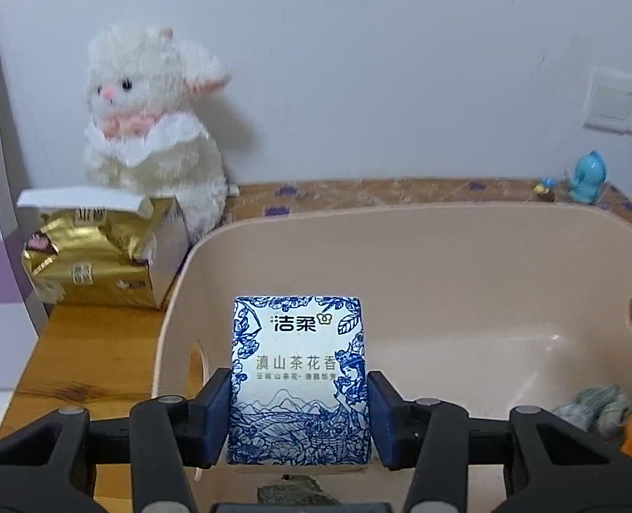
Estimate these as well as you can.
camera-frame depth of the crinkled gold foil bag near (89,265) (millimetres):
360
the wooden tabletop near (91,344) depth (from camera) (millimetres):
342
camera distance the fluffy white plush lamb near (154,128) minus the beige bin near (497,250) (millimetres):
104
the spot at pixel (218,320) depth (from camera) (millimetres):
272
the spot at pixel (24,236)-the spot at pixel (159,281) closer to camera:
spot at pixel (159,281)
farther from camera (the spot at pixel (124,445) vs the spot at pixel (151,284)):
spot at pixel (151,284)
